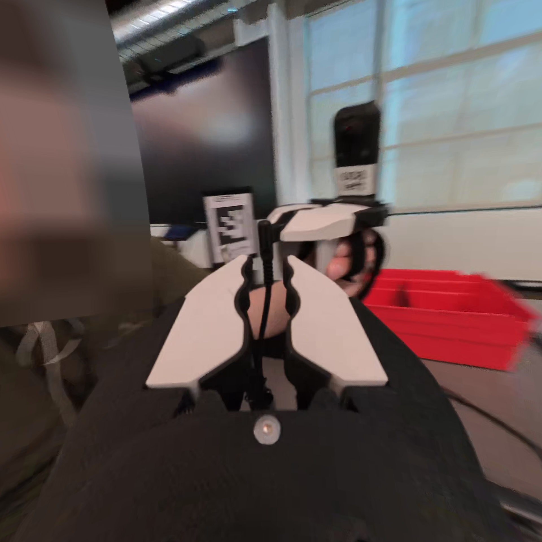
**Question:** Please determine how far apart the red plastic bin at [439, 316] and the spot at pixel [418, 32] are. I need it in mm. Just the number.
**Answer:** 3057

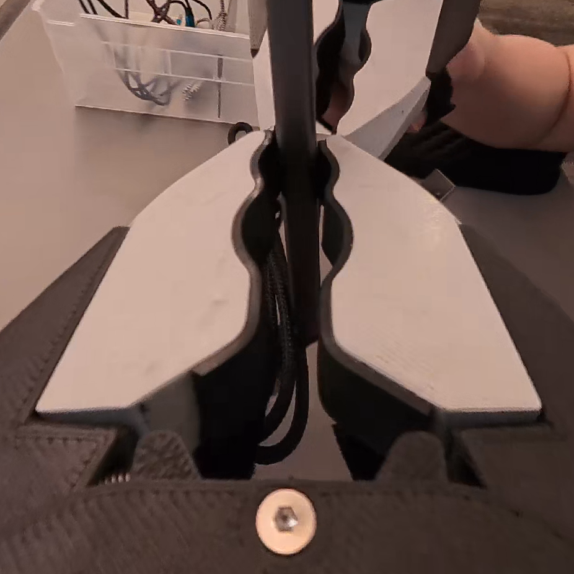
**Question:** Please determine how far apart the spot at pixel [526, 163] and the spot at pixel [535, 559] are. I need it in mm. Just the number.
**Answer:** 463

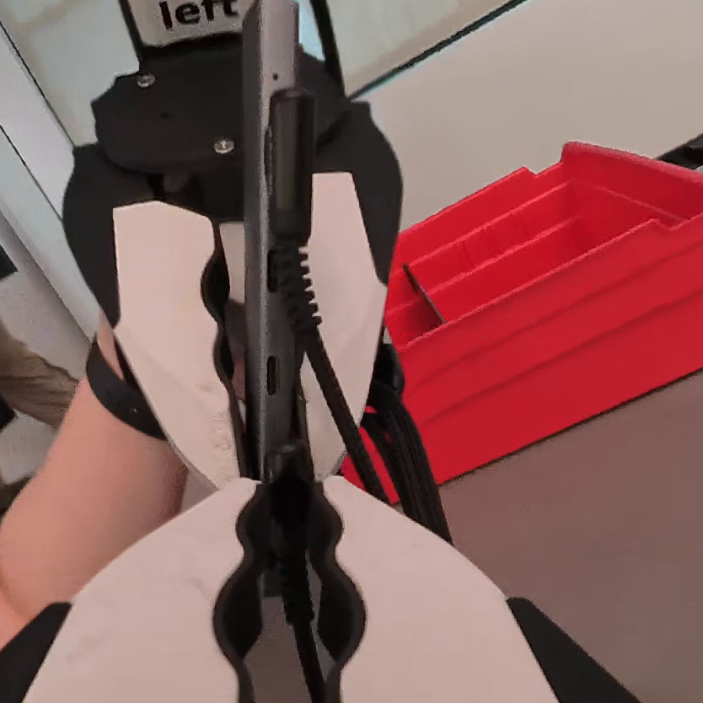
**Question:** Please determine how far apart the spot at pixel [666, 693] and the spot at pixel [377, 492] are. I need it in mm. Just the number.
**Answer:** 166

